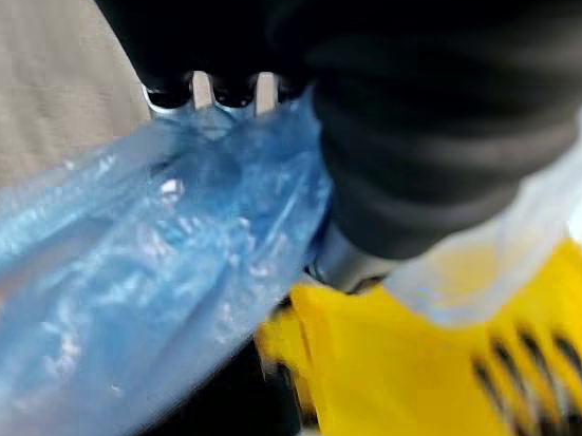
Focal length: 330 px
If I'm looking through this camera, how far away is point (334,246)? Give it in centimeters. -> Roughly 9.8 cm
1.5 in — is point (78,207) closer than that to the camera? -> No
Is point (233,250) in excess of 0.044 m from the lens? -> Yes
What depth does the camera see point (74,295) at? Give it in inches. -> Roughly 2.6 in
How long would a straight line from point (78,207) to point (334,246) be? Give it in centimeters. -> Roughly 6.5 cm
